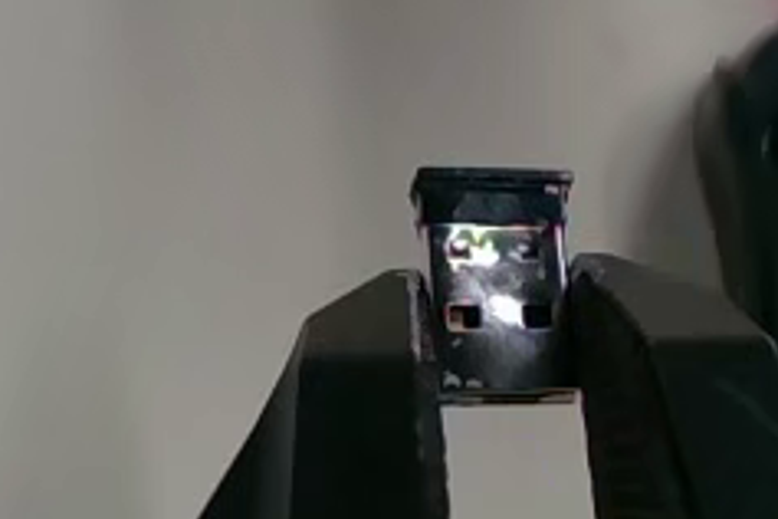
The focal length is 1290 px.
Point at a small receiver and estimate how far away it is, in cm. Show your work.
Location: (500, 261)
Edges: (490, 169), (490, 395)
Size in pixels = 395 - 169 = 226 px
Actual size ≈ 1.8 cm
Distance from the camera = focal length * actual size / size in pixels = 1290 * 1.8 / 226 = 10.3 cm
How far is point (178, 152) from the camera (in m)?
0.230
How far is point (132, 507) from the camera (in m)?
0.194
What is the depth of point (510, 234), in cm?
10.3
